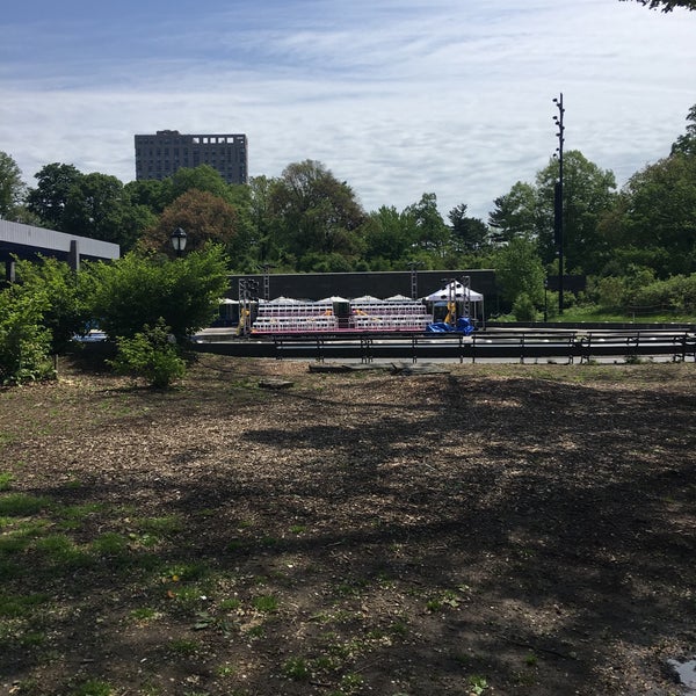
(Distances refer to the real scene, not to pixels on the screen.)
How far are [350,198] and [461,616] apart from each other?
251 ft

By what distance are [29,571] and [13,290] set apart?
14.3m

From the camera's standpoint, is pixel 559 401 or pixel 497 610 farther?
pixel 559 401

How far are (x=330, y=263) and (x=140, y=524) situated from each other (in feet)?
213

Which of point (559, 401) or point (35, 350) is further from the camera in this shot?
point (35, 350)

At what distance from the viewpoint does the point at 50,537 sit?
552cm

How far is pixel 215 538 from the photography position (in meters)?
5.65

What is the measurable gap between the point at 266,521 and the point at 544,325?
3661 centimetres

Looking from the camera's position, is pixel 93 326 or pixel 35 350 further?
pixel 93 326

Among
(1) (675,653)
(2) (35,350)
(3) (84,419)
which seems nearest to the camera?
(1) (675,653)

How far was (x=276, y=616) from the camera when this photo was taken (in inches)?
170

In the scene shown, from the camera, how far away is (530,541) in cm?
572

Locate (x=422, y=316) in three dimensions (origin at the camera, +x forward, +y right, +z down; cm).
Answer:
(3806, 381, -162)

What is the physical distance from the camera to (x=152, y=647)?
12.9 feet

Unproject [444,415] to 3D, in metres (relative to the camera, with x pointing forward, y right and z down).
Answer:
(11.36, 1.47, 1.03)

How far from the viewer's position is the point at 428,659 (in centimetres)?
391

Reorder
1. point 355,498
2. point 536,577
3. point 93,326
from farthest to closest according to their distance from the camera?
point 93,326
point 355,498
point 536,577

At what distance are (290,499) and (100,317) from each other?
41.5ft

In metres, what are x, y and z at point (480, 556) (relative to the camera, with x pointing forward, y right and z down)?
(5.39, 0.96, 1.50)

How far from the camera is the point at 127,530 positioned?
5.78 metres

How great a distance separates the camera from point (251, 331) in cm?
3450

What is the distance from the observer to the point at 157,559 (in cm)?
518

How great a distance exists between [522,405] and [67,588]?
350 inches
